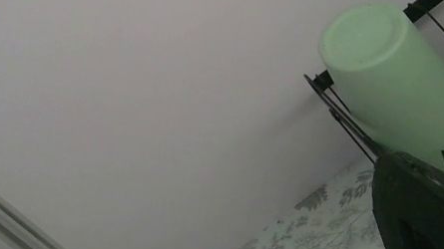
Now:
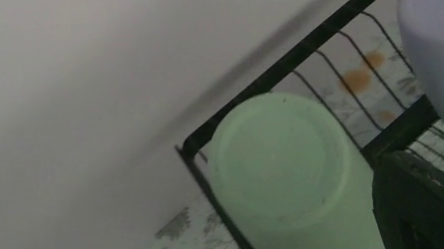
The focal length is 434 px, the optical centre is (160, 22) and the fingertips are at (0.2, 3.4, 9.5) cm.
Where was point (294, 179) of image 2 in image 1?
[371, 42]
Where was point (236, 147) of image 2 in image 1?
[337, 34]
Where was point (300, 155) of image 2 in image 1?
[377, 30]
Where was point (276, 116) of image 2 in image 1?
[364, 14]
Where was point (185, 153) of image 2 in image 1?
[317, 84]
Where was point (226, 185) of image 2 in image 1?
[329, 53]
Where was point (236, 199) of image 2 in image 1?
[334, 59]
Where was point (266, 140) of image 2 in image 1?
[356, 27]
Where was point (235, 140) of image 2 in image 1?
[337, 31]
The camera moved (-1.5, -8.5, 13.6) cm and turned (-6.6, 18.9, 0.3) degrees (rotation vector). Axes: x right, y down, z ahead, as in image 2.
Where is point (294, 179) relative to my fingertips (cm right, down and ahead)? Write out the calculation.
Match in image 1: (371, 42)
Lens distortion: small
Without the rotation = (371, 42) rotated by (6.6, -18.9, -0.3) degrees = (214, -9)
Parallax in y = -9 - 179 = -188 px
Pixels from centre = -9 - 22 = -31 px
Depth = (focal length · move down - pixels from centre · move ahead) / parallax = (434 · (-8.5) - (-31) · 13.6) / (-188) = (-3689 - (-421.6)) / (-188) = -3267.4 / (-188) = 17.4 cm
Right of the camera = (x - centre x) · depth / focal length = (294 - 160) · 17.4 / 434 = 5.4 cm
Down from the camera = (y - centre y) · depth / focal length = (179 - 22) · 17.4 / 434 = 6.3 cm
Offset = (right, down, depth) - fingertips = (5.4, 6.3, 17.4) - (0.2, 3.4, 9.5) = (5.2, 2.9, 7.9) cm
Would the fingertips close on that exact spot? no
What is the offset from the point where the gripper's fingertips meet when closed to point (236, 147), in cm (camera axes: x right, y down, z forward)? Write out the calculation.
Match in image 1: (337, 34)
Lens distortion: small
Without the rotation = (337, 34) rotated by (6.6, -18.9, -0.3) degrees = (185, -16)
Parallax in y = -16 - 147 = -163 px
Pixels from centre = -16 - 22 = -38 px
Depth = (focal length · move down - pixels from centre · move ahead) / parallax = (434 · (-8.5) - (-38) · 13.6) / (-163) = (-3689 - (-516.8)) / (-163) = -3172.2 / (-163) = 19.5 cm
Right of the camera = (x - centre x) · depth / focal length = (236 - 160) · 19.5 / 434 = 3.4 cm
Down from the camera = (y - centre y) · depth / focal length = (147 - 22) · 19.5 / 434 = 5.6 cm
Offset = (right, down, depth) - fingertips = (3.4, 5.6, 19.5) - (0.2, 3.4, 9.5) = (3.2, 2.2, 10.0) cm
Would the fingertips close on that exact spot? no
